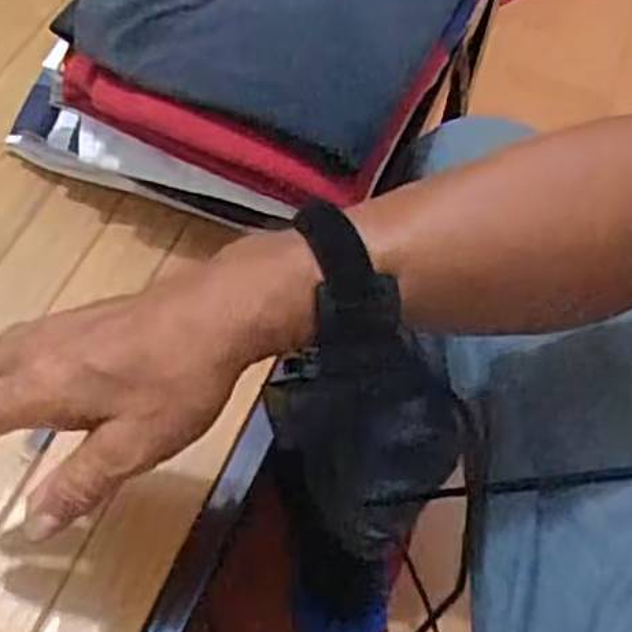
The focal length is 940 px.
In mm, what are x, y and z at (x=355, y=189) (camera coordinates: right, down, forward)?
(23, -76, 563)

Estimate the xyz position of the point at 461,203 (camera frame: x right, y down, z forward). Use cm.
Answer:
(6.2, -4.9, 40.3)

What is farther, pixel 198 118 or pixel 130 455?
pixel 198 118

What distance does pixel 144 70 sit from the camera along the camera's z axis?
1.874 feet

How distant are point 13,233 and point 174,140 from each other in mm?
155

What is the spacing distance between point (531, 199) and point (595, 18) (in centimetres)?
121.9

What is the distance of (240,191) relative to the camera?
606mm

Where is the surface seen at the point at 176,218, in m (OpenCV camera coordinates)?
(-0.101, -0.071, 0.670)

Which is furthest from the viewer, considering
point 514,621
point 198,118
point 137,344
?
point 198,118

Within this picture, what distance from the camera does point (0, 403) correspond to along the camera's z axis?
407 mm

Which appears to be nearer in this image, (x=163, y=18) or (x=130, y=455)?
(x=130, y=455)

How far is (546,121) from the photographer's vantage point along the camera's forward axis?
1.54 meters

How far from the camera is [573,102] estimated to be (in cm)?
153.4

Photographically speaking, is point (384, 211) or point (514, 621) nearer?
point (384, 211)

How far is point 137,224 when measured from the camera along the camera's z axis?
2.188ft

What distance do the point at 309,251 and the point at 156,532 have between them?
0.22 m

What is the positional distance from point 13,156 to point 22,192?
3.4 cm

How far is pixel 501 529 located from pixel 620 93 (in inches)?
46.54

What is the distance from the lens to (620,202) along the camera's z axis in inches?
15.56

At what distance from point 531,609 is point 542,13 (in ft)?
3.88

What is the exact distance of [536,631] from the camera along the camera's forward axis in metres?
0.50

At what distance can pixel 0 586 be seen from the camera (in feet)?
1.73

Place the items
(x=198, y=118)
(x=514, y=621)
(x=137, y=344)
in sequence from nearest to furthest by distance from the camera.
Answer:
(x=137, y=344), (x=514, y=621), (x=198, y=118)
